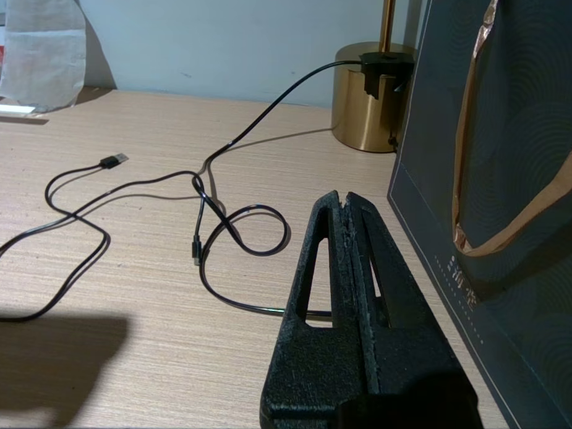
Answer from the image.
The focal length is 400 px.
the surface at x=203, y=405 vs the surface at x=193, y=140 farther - The surface at x=193, y=140.
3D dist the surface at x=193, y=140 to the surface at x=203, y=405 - 363 mm.
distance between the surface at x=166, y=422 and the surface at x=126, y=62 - 557 mm.
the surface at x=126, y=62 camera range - 647 mm.
